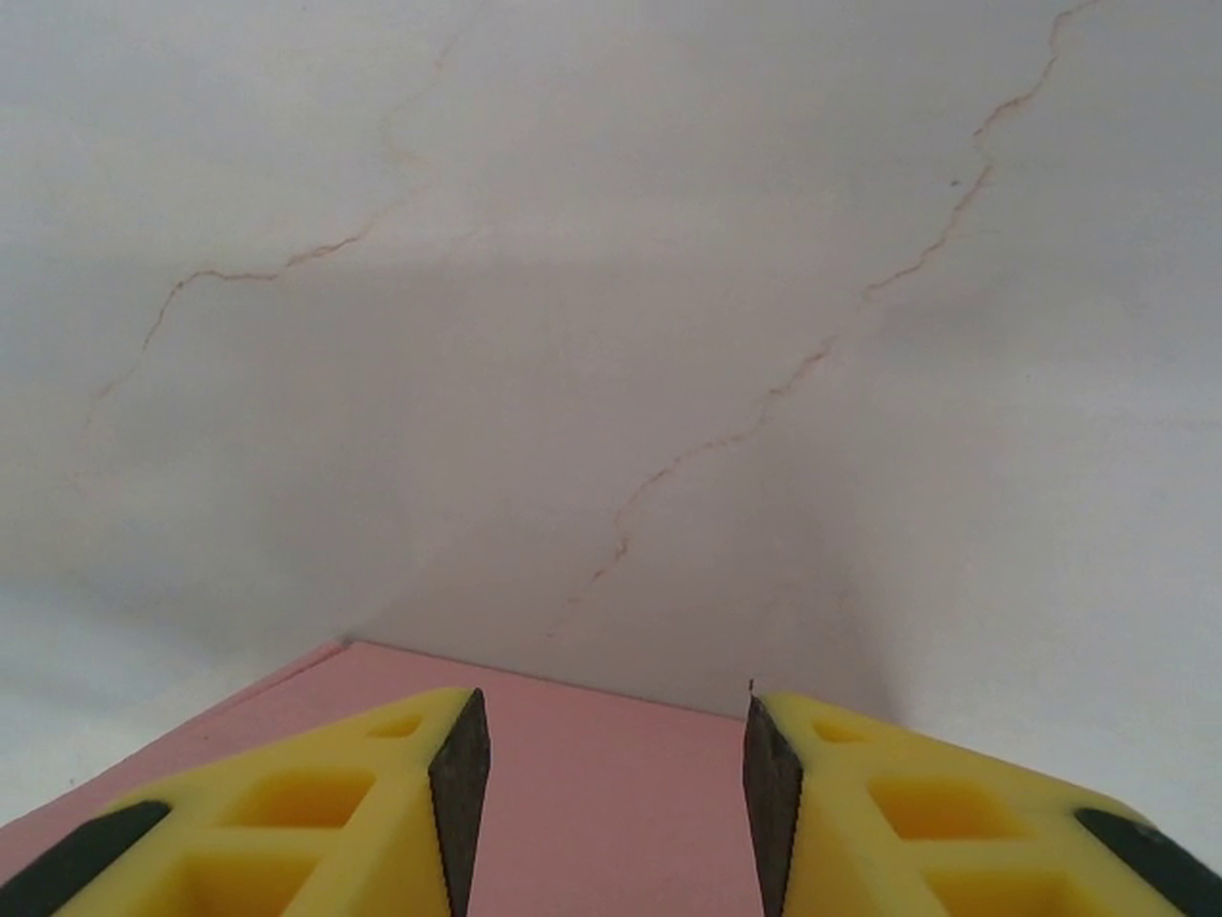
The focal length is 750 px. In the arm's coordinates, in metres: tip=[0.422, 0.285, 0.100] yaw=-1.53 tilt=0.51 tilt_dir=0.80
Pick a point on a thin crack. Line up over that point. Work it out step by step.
Thin crack: at (1012, 106)
Where the gripper would land: (749, 572)
Gap right in the image ≈ 0.048 m
Gap up in the image ≈ 0.095 m
Image right, in the arm's axes = (cos(yaw), sin(yaw)) = (cos(-1.53), sin(-1.53)) = (0.041, -0.999)
Image up, in the arm's axes = (-sin(yaw), cos(yaw)) = (0.999, 0.041)
Move = gap right · image right + gap up · image up = 0.048 · (0.041, -0.999) + 0.095 · (0.999, 0.041) = (0.097, -0.044) m
Target = tip + move = (0.422, 0.285) + (0.097, -0.044) = (0.519, 0.241) m
Length of the move = √(0.097² + (-0.044)²) = 0.107 m
Lined up to begin with (within 0.02 m)? 0.107 ≥ 0.02, so no
